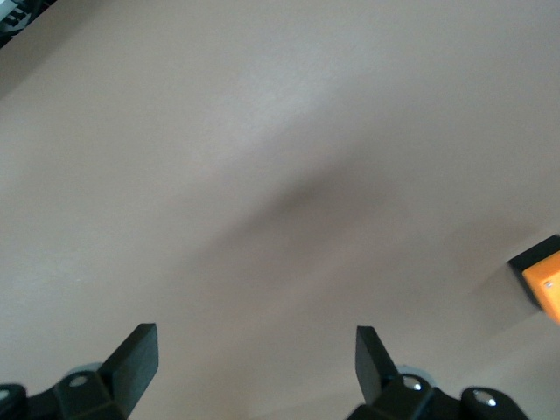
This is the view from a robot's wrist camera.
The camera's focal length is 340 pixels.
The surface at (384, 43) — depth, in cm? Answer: Roughly 38.5 cm from the viewpoint.
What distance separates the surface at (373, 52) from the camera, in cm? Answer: It's roughly 38.8 cm from the lens.
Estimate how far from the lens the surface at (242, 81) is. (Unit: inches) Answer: It's roughly 15.7 in from the lens.
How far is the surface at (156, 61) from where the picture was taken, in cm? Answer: Roughly 39.5 cm from the viewpoint.
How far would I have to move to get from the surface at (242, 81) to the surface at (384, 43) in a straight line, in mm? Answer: It comes to 169 mm.
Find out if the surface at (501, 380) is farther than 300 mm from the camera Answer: Yes.
